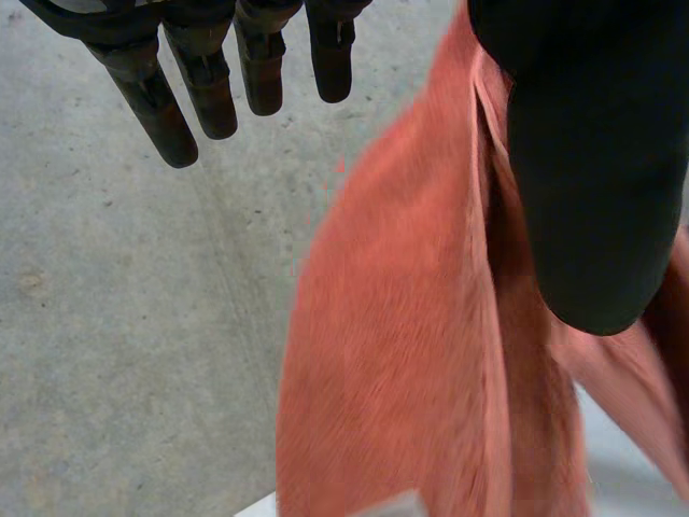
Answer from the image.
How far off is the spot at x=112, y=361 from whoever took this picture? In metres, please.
0.578
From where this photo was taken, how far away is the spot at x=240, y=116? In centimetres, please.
71.2
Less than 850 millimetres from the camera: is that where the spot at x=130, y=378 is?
Yes.
